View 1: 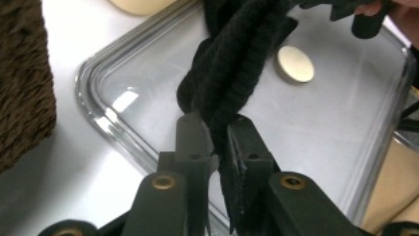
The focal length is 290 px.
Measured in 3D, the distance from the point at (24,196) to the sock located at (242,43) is 12.6 centimetres.
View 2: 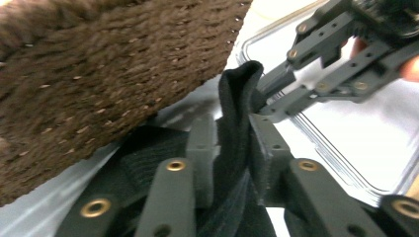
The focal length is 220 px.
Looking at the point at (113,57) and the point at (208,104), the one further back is the point at (208,104).
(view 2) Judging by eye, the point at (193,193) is 6.1 centimetres from the camera.
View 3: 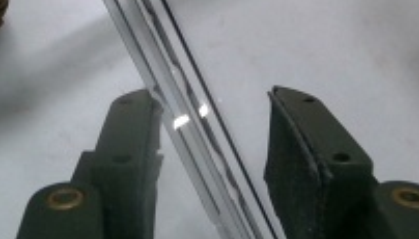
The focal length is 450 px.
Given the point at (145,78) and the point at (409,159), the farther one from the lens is the point at (409,159).
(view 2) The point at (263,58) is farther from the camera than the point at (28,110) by 14.1 centimetres.
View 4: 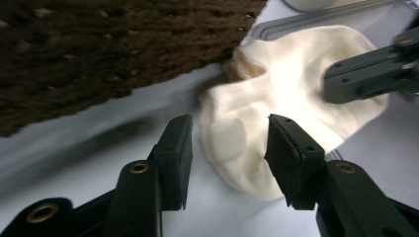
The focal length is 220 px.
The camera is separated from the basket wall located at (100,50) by 8.6 centimetres.
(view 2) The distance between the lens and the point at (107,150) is 15.3 centimetres.
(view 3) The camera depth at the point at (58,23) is 14.6 centimetres.
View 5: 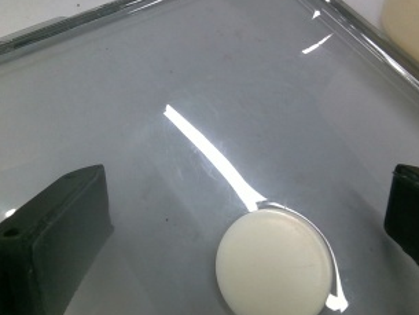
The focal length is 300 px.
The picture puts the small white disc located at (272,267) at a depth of 8.8 centimetres.
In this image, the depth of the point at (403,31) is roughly 12.8 centimetres.
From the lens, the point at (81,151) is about 12.1 centimetres away.
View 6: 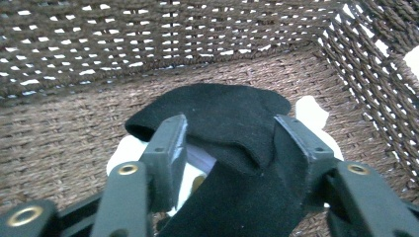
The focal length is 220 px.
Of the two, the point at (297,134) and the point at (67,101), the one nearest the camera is the point at (297,134).
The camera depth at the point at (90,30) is 17.2 centimetres.
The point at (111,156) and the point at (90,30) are 10.9 centimetres apart.
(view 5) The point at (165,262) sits 9.9 centimetres from the camera.
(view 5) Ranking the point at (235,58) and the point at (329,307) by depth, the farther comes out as the point at (235,58).
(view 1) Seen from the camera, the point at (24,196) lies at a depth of 13.5 centimetres.
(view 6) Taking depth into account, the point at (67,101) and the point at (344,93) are 30.5 centimetres apart.
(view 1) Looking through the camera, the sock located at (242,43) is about 8.9 centimetres away.
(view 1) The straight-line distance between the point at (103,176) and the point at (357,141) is 20.0 centimetres.
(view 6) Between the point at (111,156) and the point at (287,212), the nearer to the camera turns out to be the point at (287,212).
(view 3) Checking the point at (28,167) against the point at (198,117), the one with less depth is the point at (28,167).
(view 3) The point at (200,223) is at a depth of 14.2 centimetres.
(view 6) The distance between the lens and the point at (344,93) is 25.5 centimetres.
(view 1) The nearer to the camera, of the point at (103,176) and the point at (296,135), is the point at (103,176).
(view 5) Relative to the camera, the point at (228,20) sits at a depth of 15.2 centimetres.
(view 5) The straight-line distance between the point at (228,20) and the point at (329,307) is 13.5 centimetres.
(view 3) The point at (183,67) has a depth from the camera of 15.9 centimetres.
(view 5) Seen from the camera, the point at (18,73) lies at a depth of 14.5 centimetres.
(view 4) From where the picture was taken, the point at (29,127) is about 10.1 centimetres away.
